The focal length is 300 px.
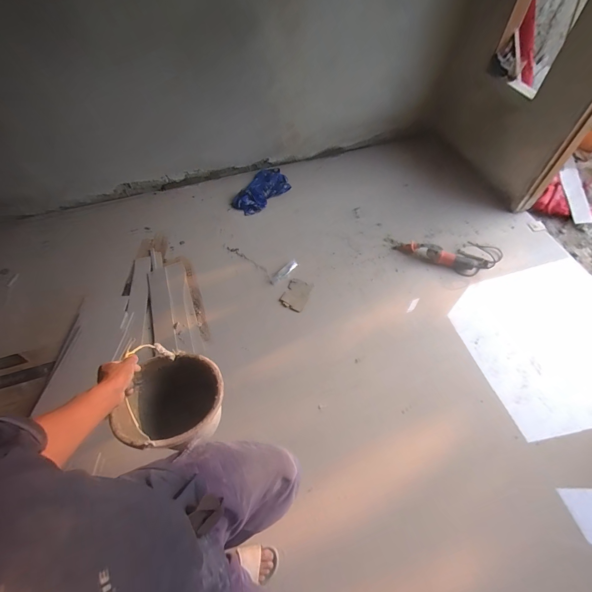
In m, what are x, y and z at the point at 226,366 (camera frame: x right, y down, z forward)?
(-0.328, 0.330, 1.424)

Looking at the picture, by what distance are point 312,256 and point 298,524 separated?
124.1 centimetres

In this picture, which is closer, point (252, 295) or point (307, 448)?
point (307, 448)

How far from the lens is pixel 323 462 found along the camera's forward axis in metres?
1.20

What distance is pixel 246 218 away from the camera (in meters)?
1.95

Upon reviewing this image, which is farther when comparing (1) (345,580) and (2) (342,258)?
(2) (342,258)

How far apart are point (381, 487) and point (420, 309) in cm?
83.4

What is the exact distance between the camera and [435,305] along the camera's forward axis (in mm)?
1554

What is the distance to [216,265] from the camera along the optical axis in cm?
174.8

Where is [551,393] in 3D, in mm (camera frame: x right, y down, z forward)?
(1077, 413, 1274)

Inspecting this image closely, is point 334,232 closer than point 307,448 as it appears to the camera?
No

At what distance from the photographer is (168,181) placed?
2.08 metres

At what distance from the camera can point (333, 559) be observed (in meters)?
1.04

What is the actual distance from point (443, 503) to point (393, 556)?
248 millimetres

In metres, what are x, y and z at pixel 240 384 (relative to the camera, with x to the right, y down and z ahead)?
(-0.251, 0.399, 1.364)

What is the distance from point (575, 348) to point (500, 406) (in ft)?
1.63

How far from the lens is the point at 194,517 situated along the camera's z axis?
47.2 cm

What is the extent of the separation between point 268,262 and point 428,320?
911 millimetres

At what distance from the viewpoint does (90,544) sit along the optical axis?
215 mm

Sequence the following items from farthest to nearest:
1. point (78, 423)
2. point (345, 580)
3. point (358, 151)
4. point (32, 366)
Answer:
point (358, 151), point (32, 366), point (345, 580), point (78, 423)

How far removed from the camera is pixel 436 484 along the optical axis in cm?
112.3

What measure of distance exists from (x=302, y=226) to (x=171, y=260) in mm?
810

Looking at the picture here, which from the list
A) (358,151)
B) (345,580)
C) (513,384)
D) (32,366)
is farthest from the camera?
(358,151)
